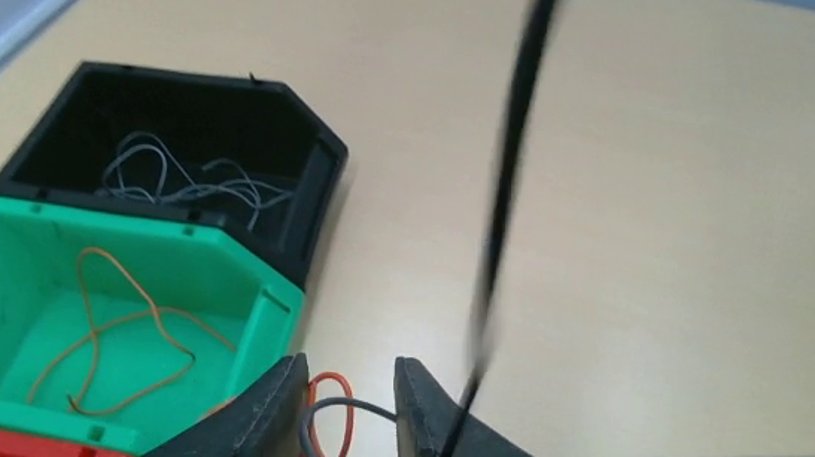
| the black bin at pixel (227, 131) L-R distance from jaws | Left by 9.3 cm. |
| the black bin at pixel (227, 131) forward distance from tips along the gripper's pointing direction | 26.2 cm. |
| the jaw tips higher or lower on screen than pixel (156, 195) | Lower. |
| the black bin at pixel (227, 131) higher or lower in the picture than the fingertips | Higher. |
